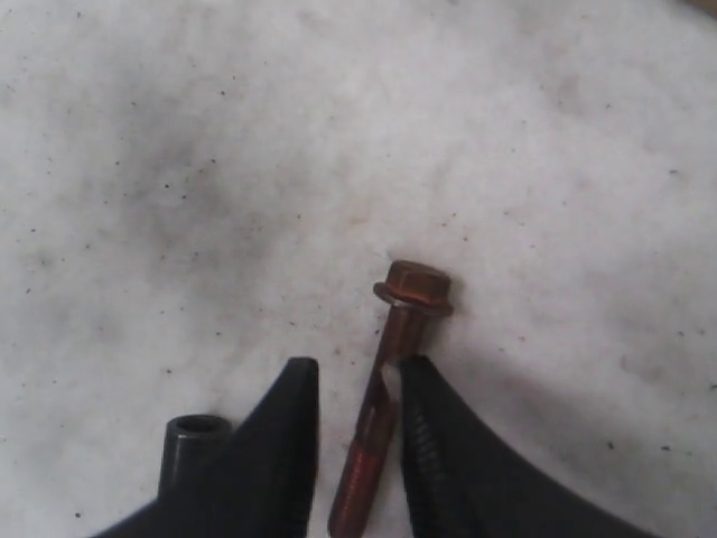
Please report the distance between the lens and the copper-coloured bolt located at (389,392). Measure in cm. 13.4 cm.
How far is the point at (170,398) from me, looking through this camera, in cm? 16.6 cm.
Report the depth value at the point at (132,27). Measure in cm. 17.6 cm.
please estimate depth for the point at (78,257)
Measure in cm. 17.9 cm.
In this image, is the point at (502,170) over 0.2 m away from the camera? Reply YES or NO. NO.
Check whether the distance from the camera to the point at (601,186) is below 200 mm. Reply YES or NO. YES.
